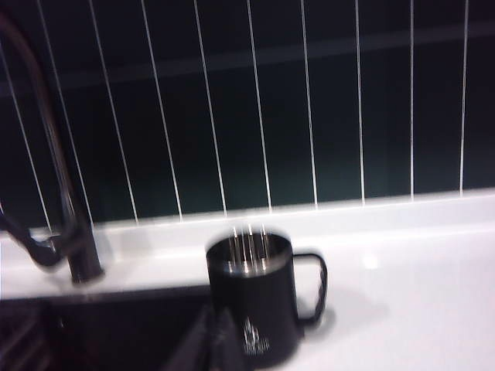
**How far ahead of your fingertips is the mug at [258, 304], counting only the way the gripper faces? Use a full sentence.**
The gripper's remaining advance to be level with the mug at [258, 304] is 15.3 cm.

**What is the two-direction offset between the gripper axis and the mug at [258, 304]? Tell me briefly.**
Shift 1.2 cm right and 17.8 cm down.

